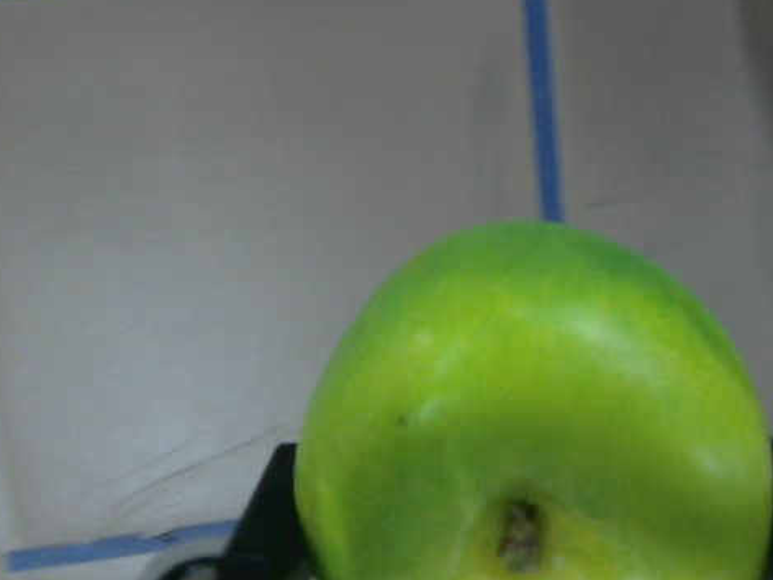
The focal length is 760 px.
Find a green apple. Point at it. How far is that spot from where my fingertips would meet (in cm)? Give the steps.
Where the fingertips would meet: pixel (519, 464), depth ≈ 16.0 cm
Green apple: pixel (531, 412), depth ≈ 12.2 cm
Ahead = object depth - fingertip depth = 12.2 - 16.0 = -3.8 cm
Right of the fingertips ≈ -0.1 cm
Down from the fingertips ≈ -2.2 cm
Total distance = sqrt(ahead^2 + right^2 + down^2) = sqrt((-3.8)^2 + (-0.1)^2 + (-2.2)^2) = 4.4 cm
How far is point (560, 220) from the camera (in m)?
0.319
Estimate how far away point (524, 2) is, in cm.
30.6
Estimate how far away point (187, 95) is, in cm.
30.5
